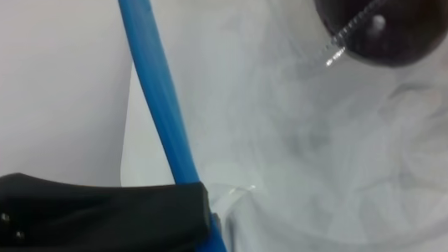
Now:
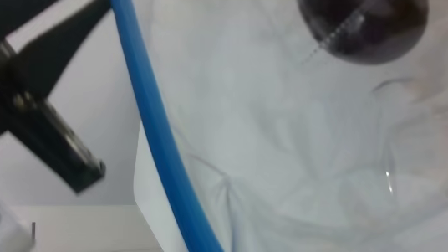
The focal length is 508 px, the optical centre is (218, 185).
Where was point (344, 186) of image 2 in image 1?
[330, 172]
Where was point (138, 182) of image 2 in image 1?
[126, 170]
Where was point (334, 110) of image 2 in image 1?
[321, 96]
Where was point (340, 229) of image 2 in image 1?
[326, 216]
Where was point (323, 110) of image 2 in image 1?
[310, 97]
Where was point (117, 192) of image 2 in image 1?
[105, 181]
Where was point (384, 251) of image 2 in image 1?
[368, 237]
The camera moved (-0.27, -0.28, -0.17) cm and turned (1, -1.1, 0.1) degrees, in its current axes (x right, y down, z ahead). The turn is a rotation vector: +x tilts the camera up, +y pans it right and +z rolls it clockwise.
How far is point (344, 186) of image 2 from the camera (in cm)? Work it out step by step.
Match in image 1: (330, 172)
Lens distortion: small
Without the rotation = (330, 172) rotated by (-1, 1.1, -0.1) degrees = (340, 181)
Shift in y = 181 - 186 = -5 px, too small to triangulate
Depth by eye ≈ 31.7 cm
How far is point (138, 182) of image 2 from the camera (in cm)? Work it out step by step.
Match in image 1: (126, 170)
Lens distortion: small
Without the rotation = (126, 170) rotated by (-1, 1.1, -0.1) degrees = (136, 179)
Shift in y = 179 - 182 = -3 px, too small to triangulate
Depth by eye ≈ 77.1 cm
